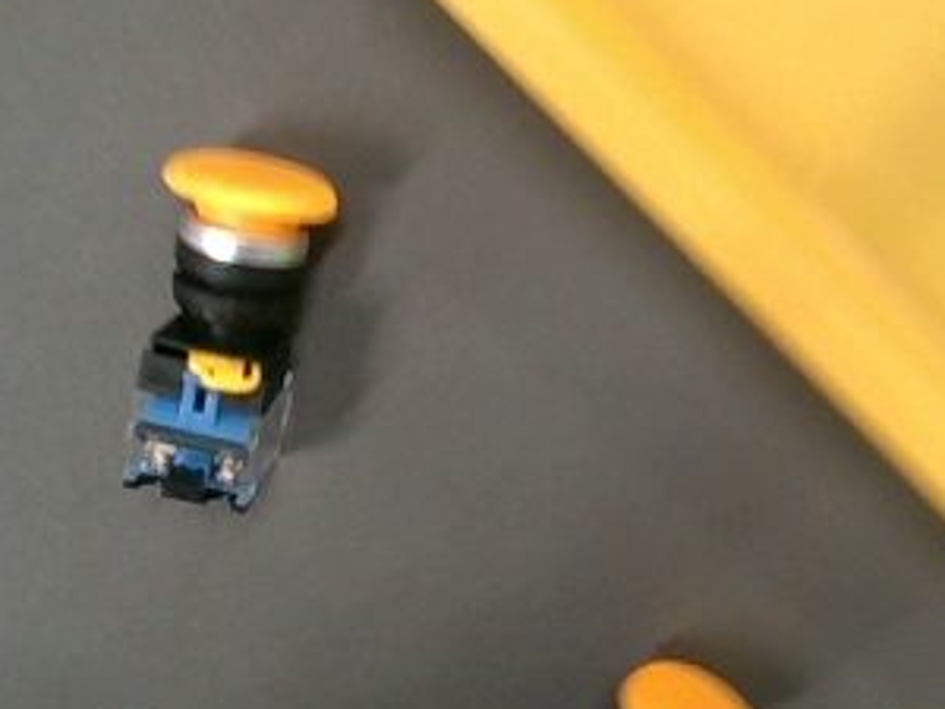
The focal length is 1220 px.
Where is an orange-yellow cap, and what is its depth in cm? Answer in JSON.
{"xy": [237, 190], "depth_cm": 26.6}
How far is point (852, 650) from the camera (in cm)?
33.6
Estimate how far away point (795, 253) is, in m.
0.280
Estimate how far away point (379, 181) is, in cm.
30.0
